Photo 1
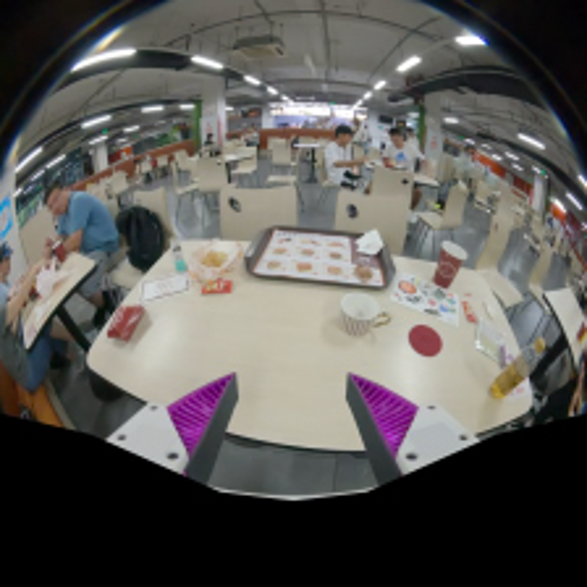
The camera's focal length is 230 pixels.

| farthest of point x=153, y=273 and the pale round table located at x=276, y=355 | Point x=153, y=273. |
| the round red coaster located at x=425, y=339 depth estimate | 458 mm. |
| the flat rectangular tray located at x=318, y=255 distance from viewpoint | 689 mm. |
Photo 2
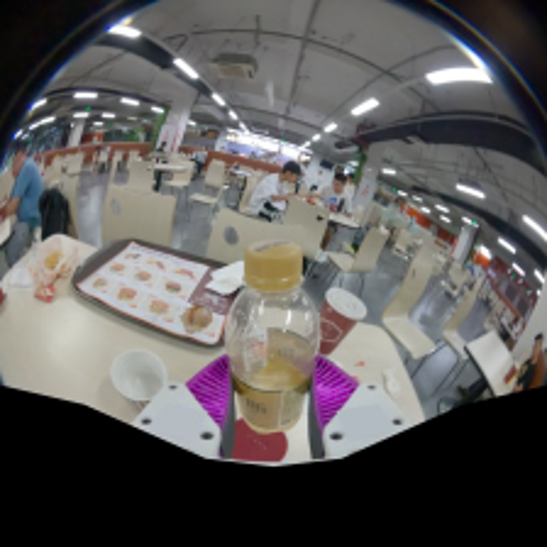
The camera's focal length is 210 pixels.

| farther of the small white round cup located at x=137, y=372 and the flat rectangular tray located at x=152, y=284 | The flat rectangular tray. |
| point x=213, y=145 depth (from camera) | 6125 mm. |
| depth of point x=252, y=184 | 2637 mm. |
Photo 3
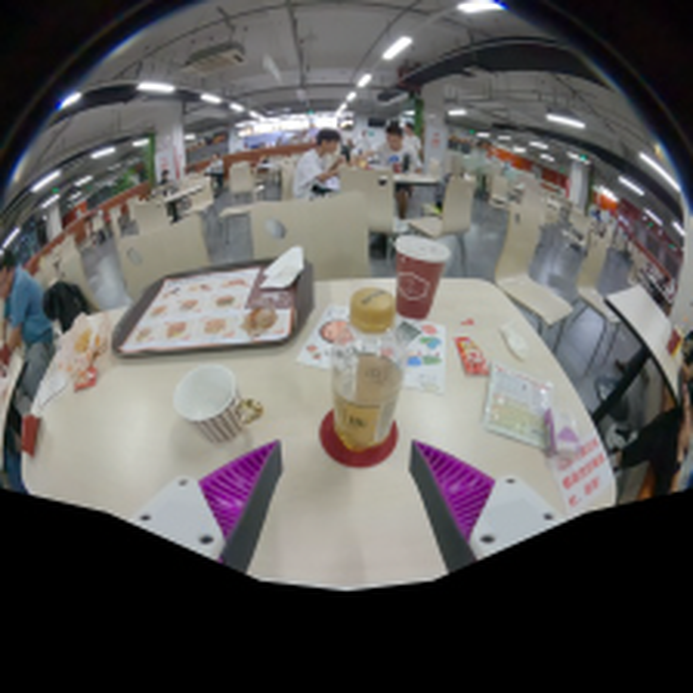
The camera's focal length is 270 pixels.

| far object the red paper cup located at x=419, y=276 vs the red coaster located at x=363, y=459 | The red paper cup. |
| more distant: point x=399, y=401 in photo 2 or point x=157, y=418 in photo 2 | Point x=399, y=401 in photo 2. |
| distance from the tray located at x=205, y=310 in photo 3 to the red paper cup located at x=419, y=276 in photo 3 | 391 mm. |
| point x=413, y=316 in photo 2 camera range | 2531 mm. |
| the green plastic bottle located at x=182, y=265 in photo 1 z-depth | 615 mm. |
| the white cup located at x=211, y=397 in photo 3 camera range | 312 mm. |
